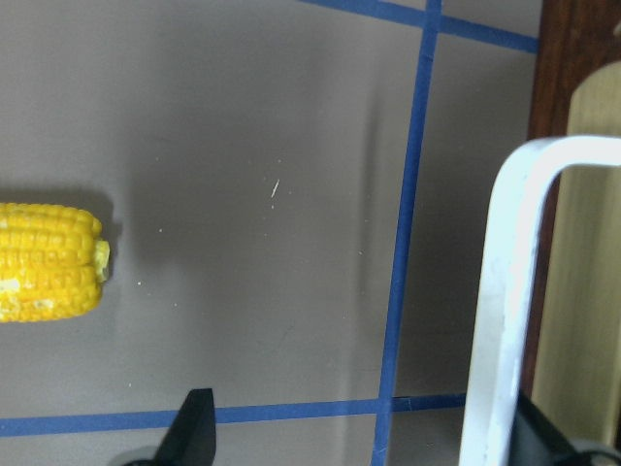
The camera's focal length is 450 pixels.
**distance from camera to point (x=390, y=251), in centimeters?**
29.4 cm

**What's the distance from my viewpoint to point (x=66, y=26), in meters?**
0.211 m

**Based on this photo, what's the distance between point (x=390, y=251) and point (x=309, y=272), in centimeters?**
5.6 cm

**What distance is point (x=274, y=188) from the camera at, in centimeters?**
26.2 cm

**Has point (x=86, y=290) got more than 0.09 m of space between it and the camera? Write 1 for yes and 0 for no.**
1

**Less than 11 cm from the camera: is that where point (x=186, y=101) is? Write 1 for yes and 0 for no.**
0

